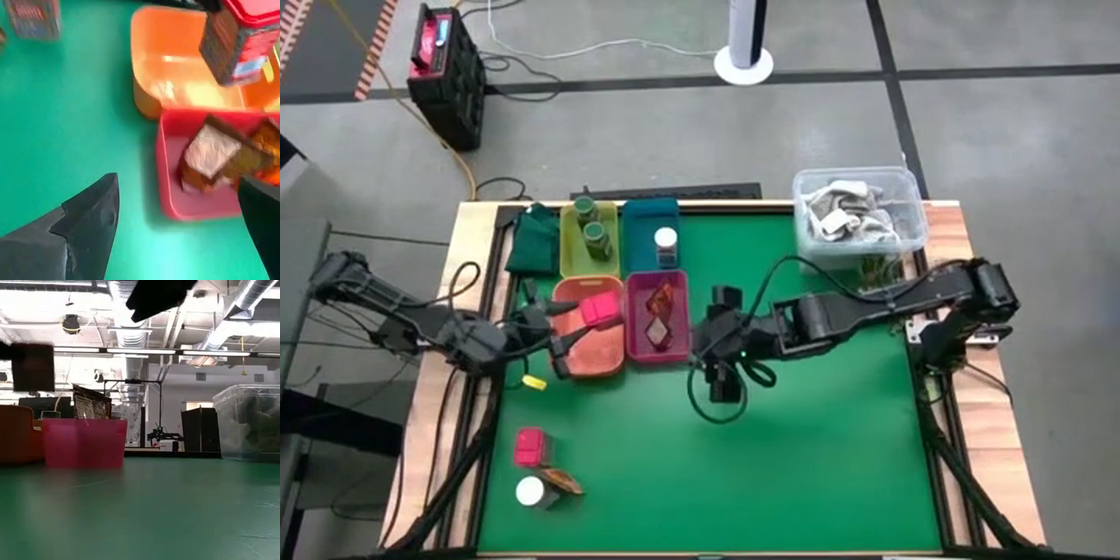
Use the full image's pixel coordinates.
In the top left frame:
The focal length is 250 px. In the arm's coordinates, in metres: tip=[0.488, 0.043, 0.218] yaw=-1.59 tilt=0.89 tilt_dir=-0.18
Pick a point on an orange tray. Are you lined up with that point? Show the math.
Orange tray: pixel (163, 86)
Spot straight below the gripper: (133, 245)
Gap right in the picture: about 0.033 m
Gap up in the picture: about 0.226 m
Picture right, in the arm's axes = (cos(yaw), sin(yaw)) = (cos(-1.59), sin(-1.59)) = (-0.019, -1.000)
Picture up, in the arm's axes = (-sin(yaw), cos(yaw)) = (1.000, -0.019)
Move = gap right * picture right + gap up * picture up = 0.033 * (-0.019, -1.000) + 0.226 * (1.000, -0.019) = (0.225, -0.037) m
Goal = tip + move = (0.488, 0.043) + (0.225, -0.037) = (0.713, 0.006) m
Distance to move = sqrt(0.225^2 + (-0.037)^2) = 0.228 m
Lined up (within 0.02 m)? 0.228 >= 0.02, so no
